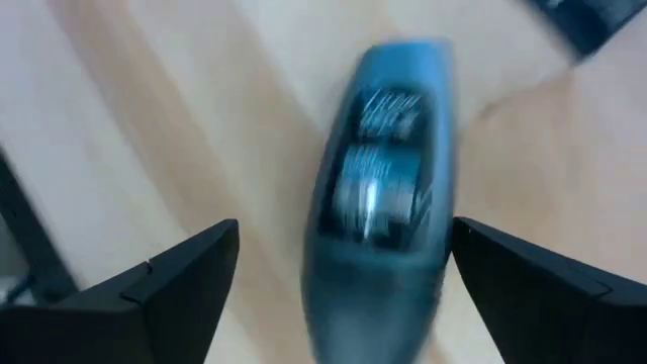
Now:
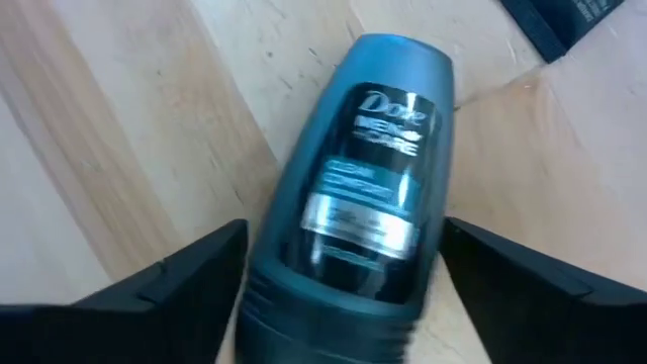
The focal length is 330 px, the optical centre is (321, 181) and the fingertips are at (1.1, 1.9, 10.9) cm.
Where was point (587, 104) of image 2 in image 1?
[617, 97]
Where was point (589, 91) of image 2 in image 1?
[619, 85]
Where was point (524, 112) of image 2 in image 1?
[555, 109]
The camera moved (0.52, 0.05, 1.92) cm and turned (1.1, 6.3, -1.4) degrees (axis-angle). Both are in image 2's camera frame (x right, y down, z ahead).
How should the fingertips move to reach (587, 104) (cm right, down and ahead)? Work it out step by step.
Match in image 1: (617, 97)
Lens distortion: small
Corrected for the turn = (617, 97) rotated by (-1.1, -6.3, 1.4) degrees = (558, 117)
Disparity in x = 558 - 587 = -29 px
Pixels from centre = 558 - 321 = 237 px
Depth = (focal length × move right - pixels from centre × move ahead) / disparity = (330 × 0.52 - 237 × 1.92) / (-29) = (171.6 - 455.04) / (-29) = -283.44 / (-29) = 9.8 cm
Right of the camera = (x - centre x) × depth / focal length = (587 - 321) × 9.8 / 330 = 7.9 cm
Down from the camera = (y - centre y) × depth / focal length = (104 - 181) × 9.8 / 330 = -2.3 cm
From the fingertips = (right, down, depth) - fingertips = (7.9, -2.3, 9.8) - (1.1, 1.9, 10.9) = (6.8, -4.2, -1.1) cm
If I closed now, would that point be between the fingertips? no
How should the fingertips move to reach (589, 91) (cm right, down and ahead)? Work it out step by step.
Match in image 1: (619, 85)
Lens distortion: small
Corrected for the turn = (619, 85) rotated by (-1.1, -6.3, 1.4) degrees = (560, 106)
Disparity in x = 560 - 589 = -29 px
Pixels from centre = 560 - 321 = 239 px
Depth = (focal length × move right - pixels from centre × move ahead) / disparity = (330 × 0.52 - 239 × 1.92) / (-29) = (171.6 - 458.88) / (-29) = -287.28 / (-29) = 9.9 cm
Right of the camera ≈ 8.2 cm
Down from the camera ≈ -2.7 cm
From the fingertips = (right, down, depth) - fingertips = (8.2, -2.7, 9.9) - (1.1, 1.9, 10.9) = (7.1, -4.6, -1.0) cm
If I closed now, would that point be between the fingertips? no
